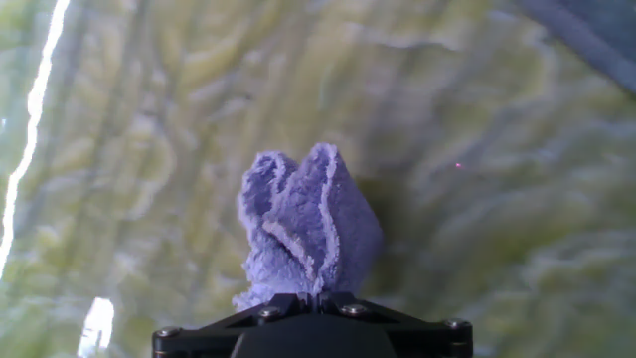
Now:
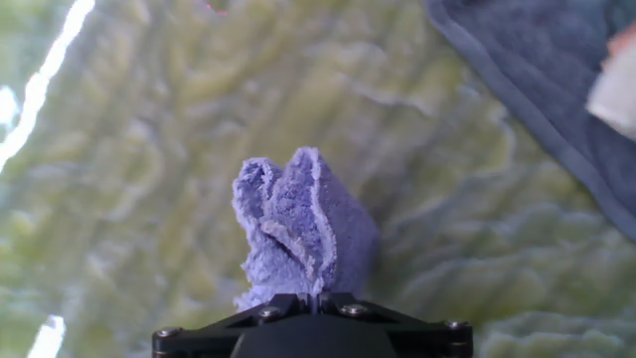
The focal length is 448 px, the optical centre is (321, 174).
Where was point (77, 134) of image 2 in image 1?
[79, 140]
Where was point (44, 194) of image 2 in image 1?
[64, 205]
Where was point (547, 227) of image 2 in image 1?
[594, 146]
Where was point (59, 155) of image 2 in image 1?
[67, 164]
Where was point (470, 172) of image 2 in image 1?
[502, 102]
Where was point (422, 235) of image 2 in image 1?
[458, 178]
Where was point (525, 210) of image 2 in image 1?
[568, 132]
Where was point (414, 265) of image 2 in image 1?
[454, 210]
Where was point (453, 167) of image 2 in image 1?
[482, 100]
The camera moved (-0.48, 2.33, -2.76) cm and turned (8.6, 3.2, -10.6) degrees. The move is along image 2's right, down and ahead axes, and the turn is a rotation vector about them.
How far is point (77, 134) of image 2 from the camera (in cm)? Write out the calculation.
In image 1: (79, 140)
Lens distortion: small
Without the rotation = (79, 140) rotated by (-8.6, -3.2, 10.6) degrees = (52, 160)
Parallax in y = 160 - 134 = 26 px
Pixels from centre = 160 - 174 = -14 px
Depth = (focal length * move down - pixels from centre * move ahead) / parallax = (448 * 2.33 - (-14) * (-2.76)) / 26 = (1043.84 - 38.64) / 26 = 1005.2 / 26 = 38.7 cm
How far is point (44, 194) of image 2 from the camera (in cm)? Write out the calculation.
In image 1: (64, 205)
Lens distortion: small
Without the rotation = (64, 205) rotated by (-8.6, -3.2, 10.6) degrees = (18, 223)
Parallax in y = 223 - 194 = 29 px
Pixels from centre = 223 - 174 = 49 px
Depth = (focal length * move down - pixels from centre * move ahead) / parallax = (448 * 2.33 - 49 * (-2.76)) / 29 = (1043.84 - (-135.24)) / 29 = 1179.08 / 29 = 40.7 cm
